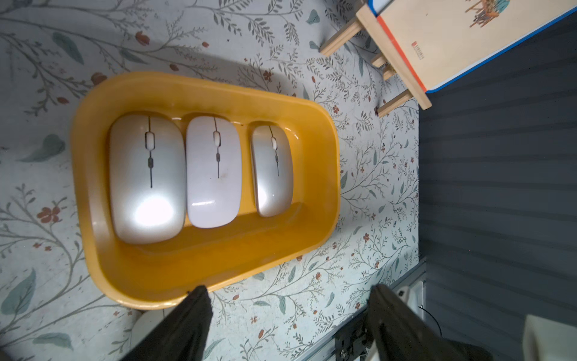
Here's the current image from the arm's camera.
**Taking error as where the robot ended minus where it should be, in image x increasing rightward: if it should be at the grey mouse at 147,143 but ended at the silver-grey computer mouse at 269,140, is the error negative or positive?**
positive

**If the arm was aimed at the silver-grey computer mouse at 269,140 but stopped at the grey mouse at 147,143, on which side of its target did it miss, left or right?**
left

